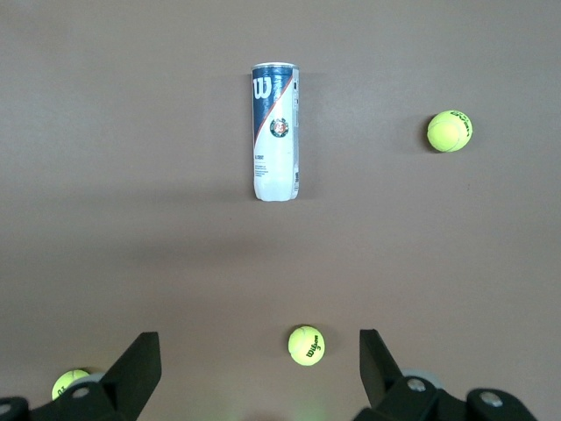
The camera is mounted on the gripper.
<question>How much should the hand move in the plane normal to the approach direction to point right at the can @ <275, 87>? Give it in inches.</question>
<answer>Move 0.2in right and 8.1in up.</answer>
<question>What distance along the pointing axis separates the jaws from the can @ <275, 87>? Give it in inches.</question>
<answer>Close to 14.5in.</answer>
